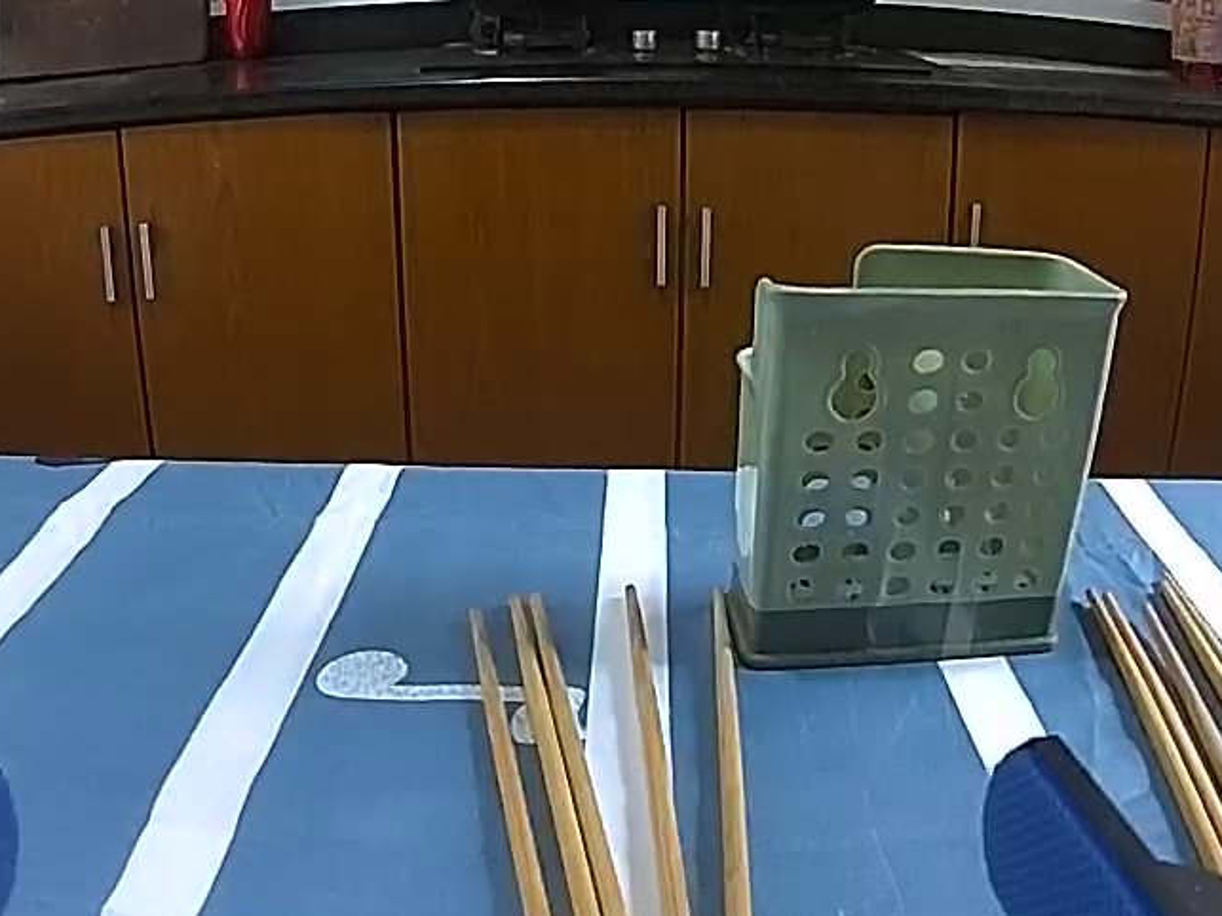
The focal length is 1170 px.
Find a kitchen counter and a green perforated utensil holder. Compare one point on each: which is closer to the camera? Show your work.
Kitchen counter: pixel (702, 76), depth ≈ 144.3 cm
Green perforated utensil holder: pixel (913, 462), depth ≈ 38.3 cm
Compare the depths: 38.3 < 144.3
Closer to the camera: green perforated utensil holder
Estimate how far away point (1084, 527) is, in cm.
50.8
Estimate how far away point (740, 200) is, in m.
1.493
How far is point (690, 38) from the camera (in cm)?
170.9
